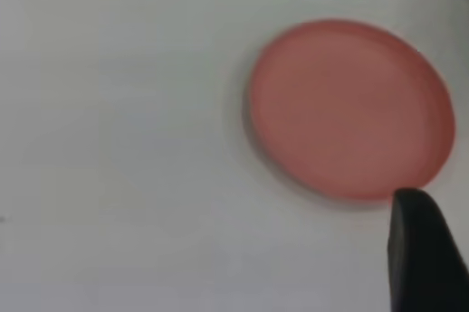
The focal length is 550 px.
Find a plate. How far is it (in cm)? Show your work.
Position in the image: (351, 113)
Endpoints: (259, 59), (443, 164)
Apparent size = sqrt((443 - 259)**2 + (164 - 59)**2) = 212 px
True size ~ 17.9 cm
Depth = focal length * true size / apparent size = 550 * 17.9 / 212 = 46.4 cm
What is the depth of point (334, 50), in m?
0.509
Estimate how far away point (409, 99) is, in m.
0.493
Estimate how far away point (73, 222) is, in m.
0.372
